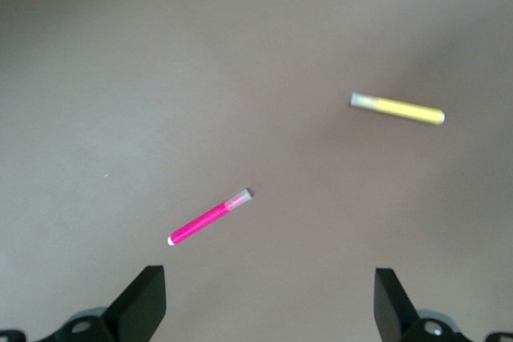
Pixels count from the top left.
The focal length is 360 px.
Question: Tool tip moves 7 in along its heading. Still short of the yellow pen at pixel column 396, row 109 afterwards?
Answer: Yes

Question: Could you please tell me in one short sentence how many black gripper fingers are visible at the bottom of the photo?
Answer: There are two black gripper fingers visible.

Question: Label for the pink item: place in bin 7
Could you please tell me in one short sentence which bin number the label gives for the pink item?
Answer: The label gives bin 7 for the pink item.

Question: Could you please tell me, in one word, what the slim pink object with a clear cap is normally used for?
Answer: Writing

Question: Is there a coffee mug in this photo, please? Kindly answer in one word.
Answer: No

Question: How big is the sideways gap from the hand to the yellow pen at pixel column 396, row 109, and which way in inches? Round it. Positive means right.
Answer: 6

